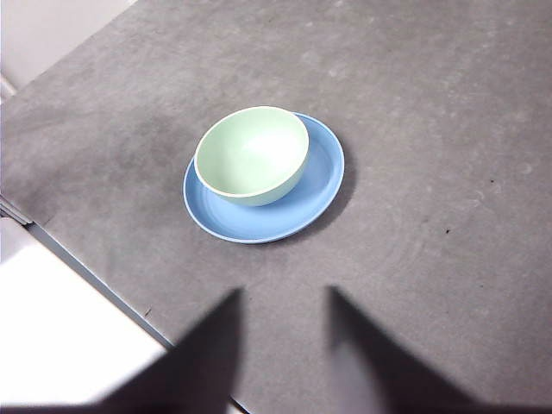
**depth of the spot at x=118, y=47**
Around 73.6 cm.

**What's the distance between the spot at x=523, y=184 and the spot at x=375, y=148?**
Around 16.3 cm.

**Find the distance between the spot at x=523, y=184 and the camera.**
Around 41.7 cm.

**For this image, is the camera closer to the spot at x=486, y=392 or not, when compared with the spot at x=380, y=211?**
Yes.

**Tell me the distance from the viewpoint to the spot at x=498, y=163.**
Around 43.7 cm.

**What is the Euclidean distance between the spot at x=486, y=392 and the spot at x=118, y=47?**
Around 77.8 cm.

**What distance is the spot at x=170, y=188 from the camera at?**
Around 51.6 cm.

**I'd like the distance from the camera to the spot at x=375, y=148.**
Around 48.2 cm.

